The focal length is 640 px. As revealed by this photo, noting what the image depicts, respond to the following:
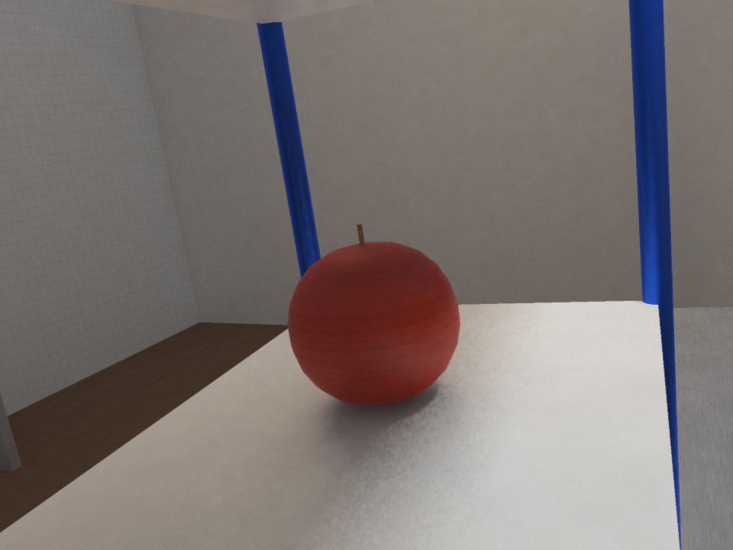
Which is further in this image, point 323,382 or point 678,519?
point 678,519

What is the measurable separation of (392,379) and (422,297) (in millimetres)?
38

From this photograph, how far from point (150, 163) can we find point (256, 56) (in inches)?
40.97

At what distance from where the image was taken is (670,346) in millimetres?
397

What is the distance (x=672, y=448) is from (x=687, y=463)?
0.776 feet

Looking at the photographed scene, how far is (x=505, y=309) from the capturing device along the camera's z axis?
425 mm

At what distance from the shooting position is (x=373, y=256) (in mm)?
288

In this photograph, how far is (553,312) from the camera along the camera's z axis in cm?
40.5

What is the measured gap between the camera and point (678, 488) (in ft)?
1.387

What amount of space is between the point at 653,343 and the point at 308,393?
0.184 meters

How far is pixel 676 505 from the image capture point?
42.4cm

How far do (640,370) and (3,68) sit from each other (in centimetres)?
377.4

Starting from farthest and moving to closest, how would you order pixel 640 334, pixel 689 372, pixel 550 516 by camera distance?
pixel 689 372
pixel 640 334
pixel 550 516

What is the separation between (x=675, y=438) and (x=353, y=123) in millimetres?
3252

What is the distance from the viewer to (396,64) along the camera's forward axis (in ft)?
10.842

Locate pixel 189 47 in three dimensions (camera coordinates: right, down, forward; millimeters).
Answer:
(-1082, -1391, 3896)

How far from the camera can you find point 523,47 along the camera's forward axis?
2.990 meters

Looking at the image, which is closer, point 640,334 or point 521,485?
point 521,485

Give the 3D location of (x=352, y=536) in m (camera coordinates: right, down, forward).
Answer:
(-0.005, 0.088, 0.215)

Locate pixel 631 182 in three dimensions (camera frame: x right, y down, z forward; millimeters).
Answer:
(1219, -424, 2932)

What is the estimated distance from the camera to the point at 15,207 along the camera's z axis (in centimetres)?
334.5

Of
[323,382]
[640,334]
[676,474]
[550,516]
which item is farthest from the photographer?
[676,474]
